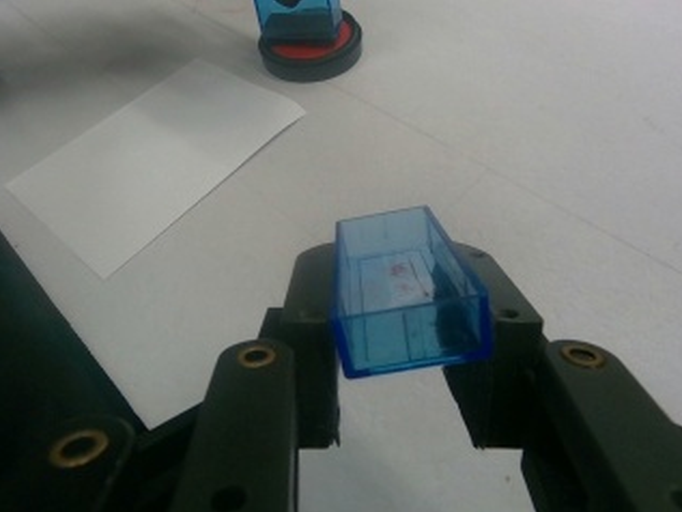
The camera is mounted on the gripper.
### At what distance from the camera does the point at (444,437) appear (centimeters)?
17.4 centimeters

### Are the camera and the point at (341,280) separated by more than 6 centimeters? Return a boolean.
True

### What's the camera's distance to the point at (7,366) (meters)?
0.213 meters

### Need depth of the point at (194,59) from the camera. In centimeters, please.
32.6 centimeters

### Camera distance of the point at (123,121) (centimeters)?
29.4 centimeters

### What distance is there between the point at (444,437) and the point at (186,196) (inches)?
7.0 inches

